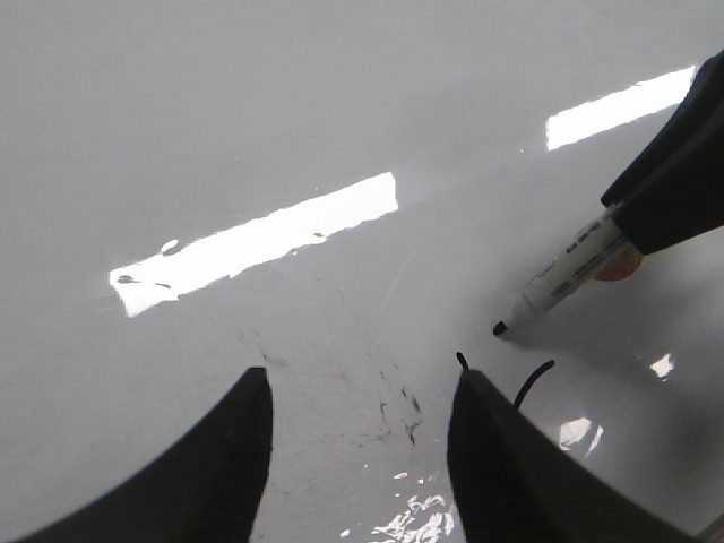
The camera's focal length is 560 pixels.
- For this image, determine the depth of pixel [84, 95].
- 27.0 cm
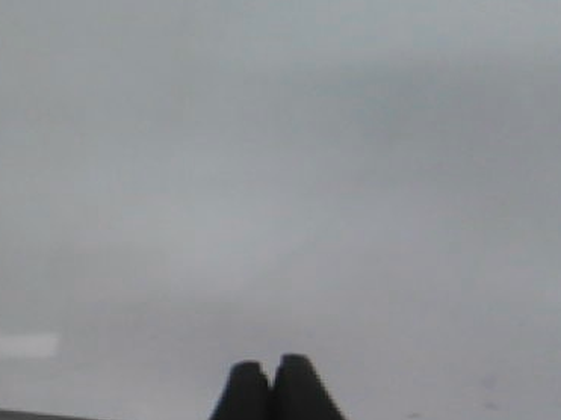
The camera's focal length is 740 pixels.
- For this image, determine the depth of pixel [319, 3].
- 23.5 cm
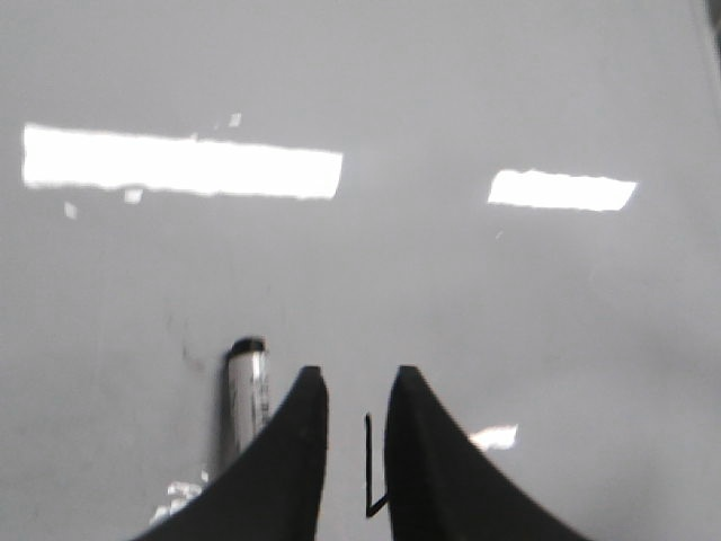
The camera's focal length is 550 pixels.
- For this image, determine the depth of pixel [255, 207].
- 25.4 cm
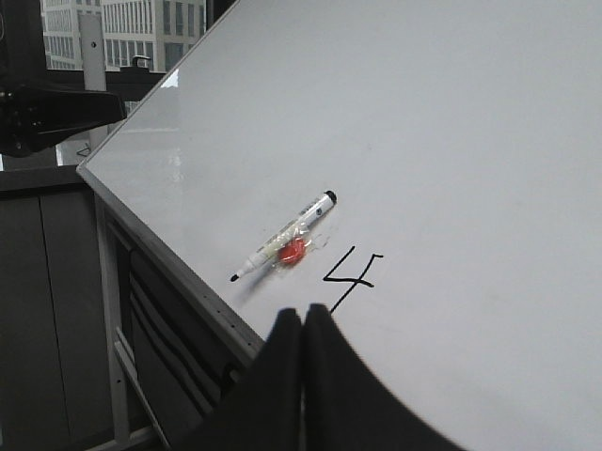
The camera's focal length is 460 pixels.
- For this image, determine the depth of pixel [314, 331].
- 9.7 cm
